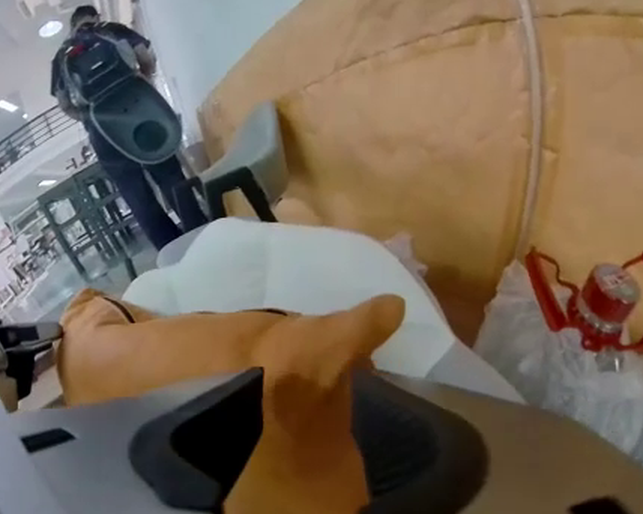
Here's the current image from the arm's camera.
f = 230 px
Next: depth of the spot at (296,102) minus depth of the spot at (457,227).
=> 15.3 centimeters
What's the z-distance of the spot at (421,205) from the camera?
=> 47.9 centimeters
depth of the spot at (152,184)
=> 101.0 centimeters
camera to the spot at (217,77) distance pls
=> 89.8 centimeters
Let me know the depth of the spot at (156,215).
=> 105.4 centimeters
At what distance from the camera does the spot at (428,196) appear?
=> 45.6 centimeters
